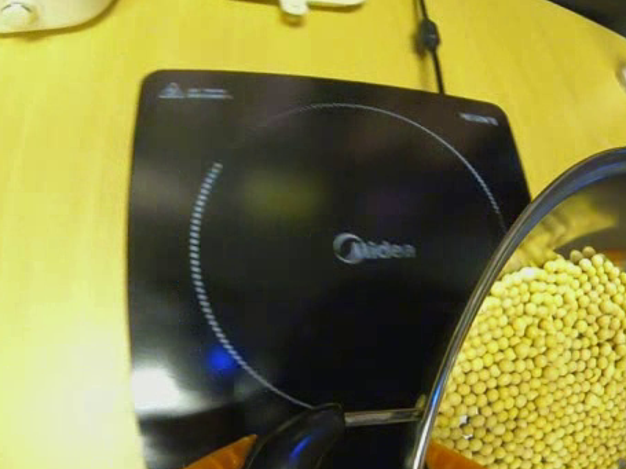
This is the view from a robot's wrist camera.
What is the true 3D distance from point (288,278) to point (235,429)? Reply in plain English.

The straight-line distance between point (288,278) and point (235,429) is 9.1 cm.

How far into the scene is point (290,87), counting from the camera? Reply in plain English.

The camera sees point (290,87) at a depth of 26.1 cm.

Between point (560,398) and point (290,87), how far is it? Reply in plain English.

The distance from point (290,87) to point (560,398) is 25.1 cm.

